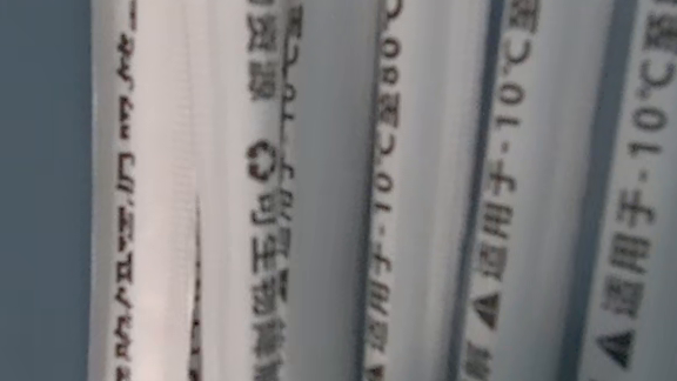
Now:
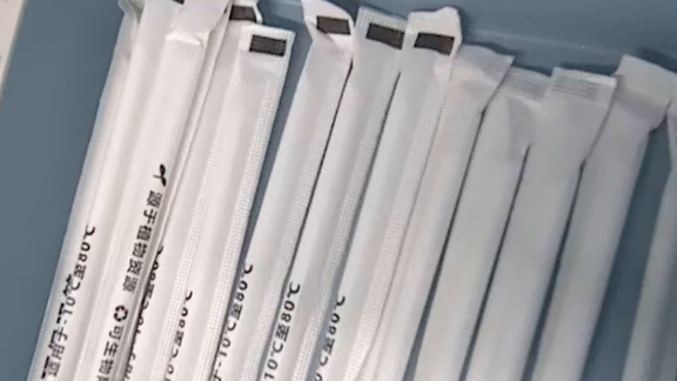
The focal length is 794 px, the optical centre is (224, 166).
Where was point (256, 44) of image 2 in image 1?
out of view
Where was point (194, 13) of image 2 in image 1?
out of view
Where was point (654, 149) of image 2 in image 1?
out of view
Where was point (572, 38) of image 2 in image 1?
out of view
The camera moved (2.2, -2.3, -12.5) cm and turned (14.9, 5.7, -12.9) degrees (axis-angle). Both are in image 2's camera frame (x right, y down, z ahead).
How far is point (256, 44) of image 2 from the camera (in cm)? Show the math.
Match in image 1: out of view, so can't triangulate
Depth: about 22.3 cm
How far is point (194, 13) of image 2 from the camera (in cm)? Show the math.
Match in image 1: out of view, so can't triangulate
Depth: about 23.0 cm
